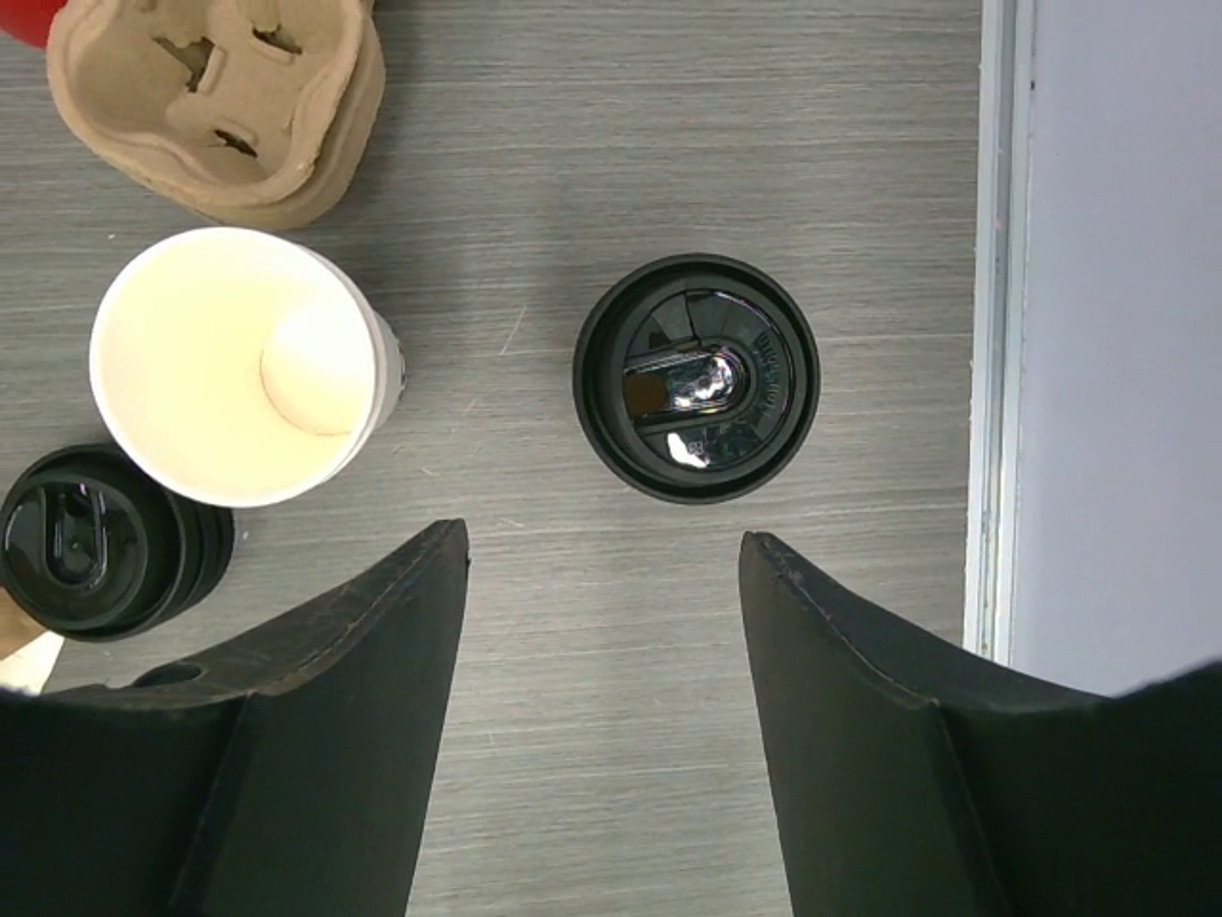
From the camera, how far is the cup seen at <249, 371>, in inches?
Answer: 12.9 in
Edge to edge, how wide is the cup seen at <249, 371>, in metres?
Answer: 0.090 m
